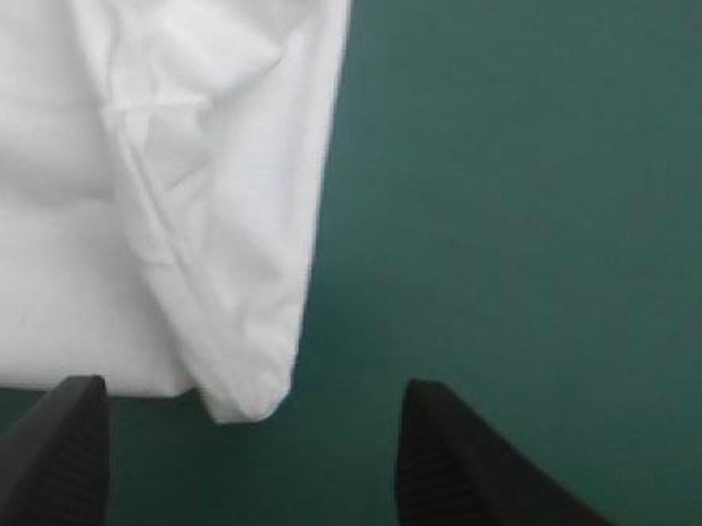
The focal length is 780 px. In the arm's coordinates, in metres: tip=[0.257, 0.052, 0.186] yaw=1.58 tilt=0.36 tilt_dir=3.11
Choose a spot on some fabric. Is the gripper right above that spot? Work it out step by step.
Fabric: at (37, 105)
Spot straight below the gripper: (244, 344)
Error right in the image ≈ -0.058 m
Error up in the image ≈ 0.066 m
Image right, in the arm's axes = (cos(yaw), sin(yaw)) = (cos(1.58), sin(1.58)) = (-0.009, 1.000)
Image up, in the arm's axes = (-sin(yaw), cos(yaw)) = (-1.000, -0.009)
Move = error right × image right + error up × image up = -0.058 × (-0.009, 1.000) + 0.066 × (-1.000, -0.009) = (-0.065, -0.059) m
New position = tip + move = (0.257, 0.052) + (-0.065, -0.059) = (0.192, -0.007) m
Distance to move = √((-0.065)² + (-0.059)²) = 0.088 m
Lined up (within 0.02 m)? 0.088 ≥ 0.02, so no
